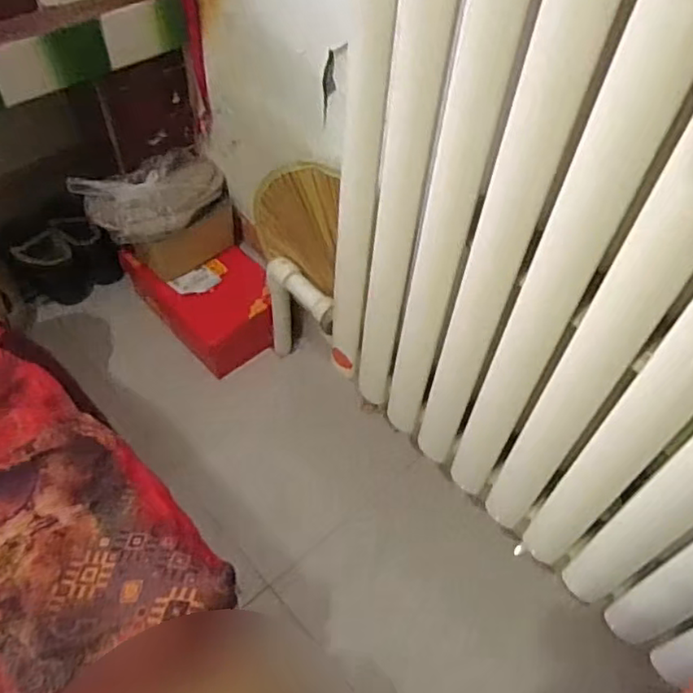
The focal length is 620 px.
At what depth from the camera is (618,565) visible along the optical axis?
0.65 m

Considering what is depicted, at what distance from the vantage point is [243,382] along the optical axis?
1.12 metres

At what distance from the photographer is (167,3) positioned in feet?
2.95

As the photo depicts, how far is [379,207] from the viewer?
645mm

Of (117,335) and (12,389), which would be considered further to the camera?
(117,335)

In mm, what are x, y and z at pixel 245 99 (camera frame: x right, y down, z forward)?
(-155, -377, 952)

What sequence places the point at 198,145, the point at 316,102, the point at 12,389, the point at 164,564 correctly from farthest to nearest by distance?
the point at 198,145
the point at 316,102
the point at 12,389
the point at 164,564

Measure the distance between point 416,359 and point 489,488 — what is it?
19.3 centimetres

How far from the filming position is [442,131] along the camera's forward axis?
0.53 metres

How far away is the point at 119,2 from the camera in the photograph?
2.759 feet

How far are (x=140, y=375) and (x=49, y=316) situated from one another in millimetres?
213

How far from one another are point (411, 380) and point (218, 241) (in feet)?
1.75

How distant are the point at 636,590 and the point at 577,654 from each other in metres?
0.27

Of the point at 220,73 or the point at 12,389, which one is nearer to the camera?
the point at 12,389

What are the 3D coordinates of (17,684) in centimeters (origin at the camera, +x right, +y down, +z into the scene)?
(-26.6, 27.4, 50.4)

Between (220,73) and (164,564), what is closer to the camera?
(164,564)

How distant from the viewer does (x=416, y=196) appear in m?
0.60

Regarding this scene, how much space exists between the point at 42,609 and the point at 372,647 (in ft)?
1.67

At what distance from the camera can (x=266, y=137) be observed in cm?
97.0

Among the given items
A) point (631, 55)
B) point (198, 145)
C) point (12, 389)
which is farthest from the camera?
point (198, 145)

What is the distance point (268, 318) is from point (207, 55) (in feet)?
1.41

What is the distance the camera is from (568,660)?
2.813ft

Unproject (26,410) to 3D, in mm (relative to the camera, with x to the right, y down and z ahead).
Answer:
(-327, 65, 636)
